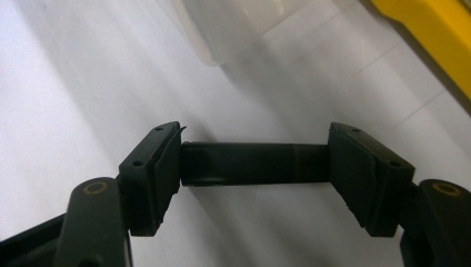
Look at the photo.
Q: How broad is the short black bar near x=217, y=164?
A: 15 millimeters
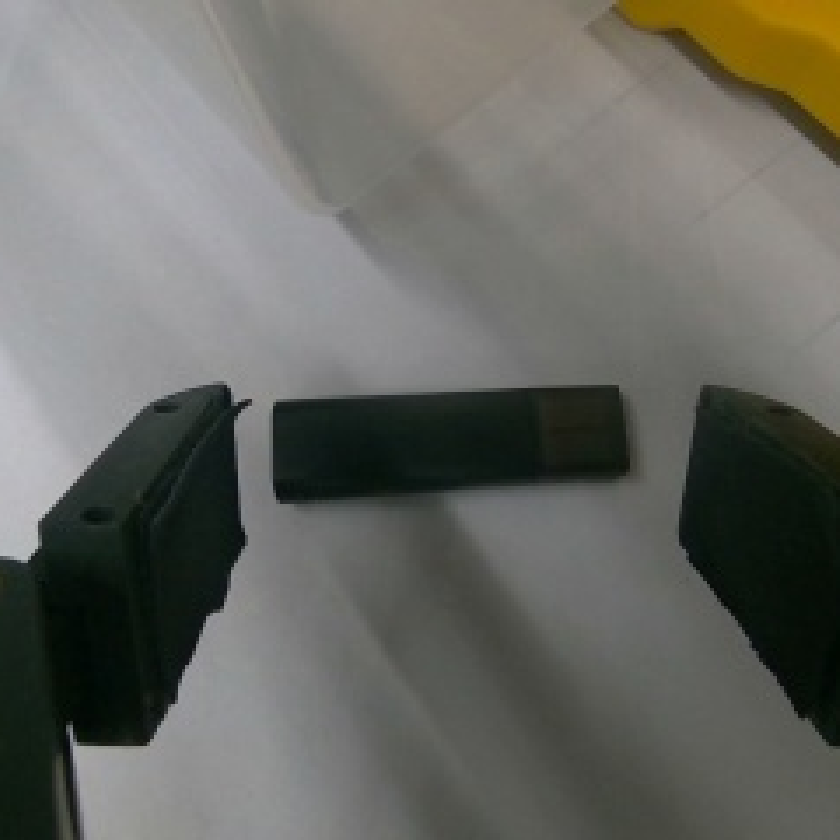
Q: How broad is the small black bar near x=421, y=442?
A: 16 millimeters
